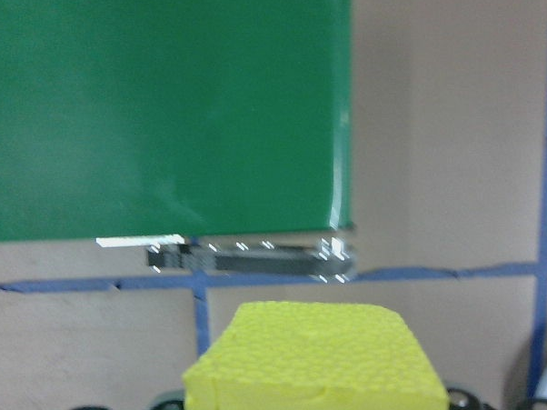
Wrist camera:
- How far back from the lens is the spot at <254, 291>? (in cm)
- Approximately 30.0 centimetres.
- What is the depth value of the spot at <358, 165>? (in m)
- It's about 0.281 metres away.
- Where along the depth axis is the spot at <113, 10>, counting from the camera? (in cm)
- 20.4 centimetres or so.
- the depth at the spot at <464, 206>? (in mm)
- Roughly 284 millimetres from the viewpoint.
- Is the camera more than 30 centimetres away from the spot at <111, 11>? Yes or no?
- no
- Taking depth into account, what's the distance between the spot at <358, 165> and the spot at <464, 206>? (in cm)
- Around 7.9 centimetres.
